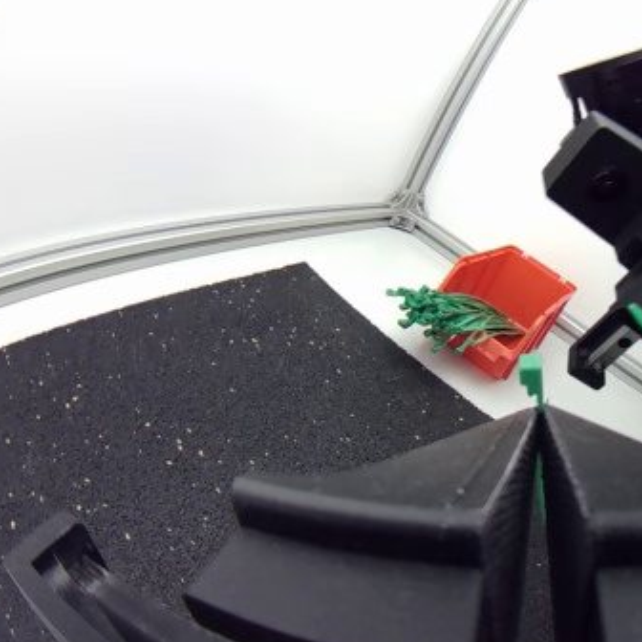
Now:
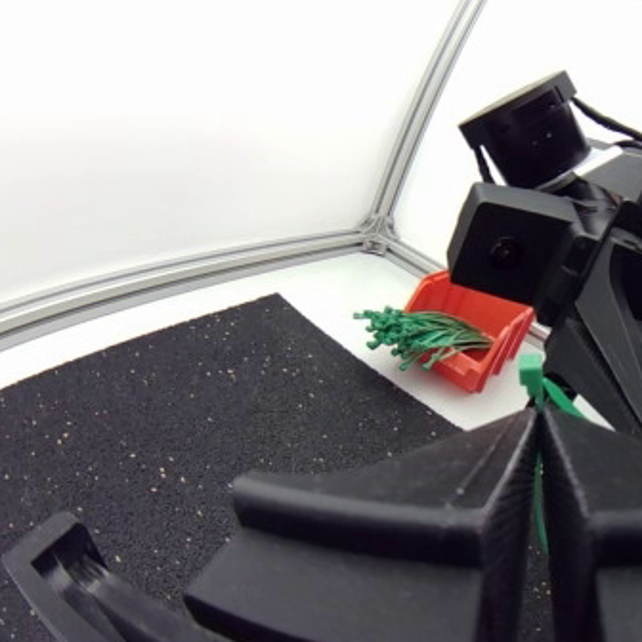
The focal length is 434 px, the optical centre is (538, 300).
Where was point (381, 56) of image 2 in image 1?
[428, 30]
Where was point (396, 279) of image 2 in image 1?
[425, 258]
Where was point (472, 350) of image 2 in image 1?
[503, 336]
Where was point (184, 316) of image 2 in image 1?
[207, 279]
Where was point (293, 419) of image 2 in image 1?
[319, 395]
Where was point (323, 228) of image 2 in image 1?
[353, 199]
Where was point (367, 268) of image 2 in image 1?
[396, 244]
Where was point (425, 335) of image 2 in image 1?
[459, 317]
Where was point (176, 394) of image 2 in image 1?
[196, 361]
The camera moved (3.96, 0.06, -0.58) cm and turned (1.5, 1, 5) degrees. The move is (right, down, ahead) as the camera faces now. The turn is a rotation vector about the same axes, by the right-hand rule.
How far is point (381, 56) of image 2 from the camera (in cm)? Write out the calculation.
Same point in image 1: (428, 30)
Lens distortion: too large to triangulate
Depth by eye ~ 67.3 cm
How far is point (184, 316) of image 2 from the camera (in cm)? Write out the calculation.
Same point in image 1: (207, 279)
Lens distortion: too large to triangulate
Depth by eye ~ 44.1 cm
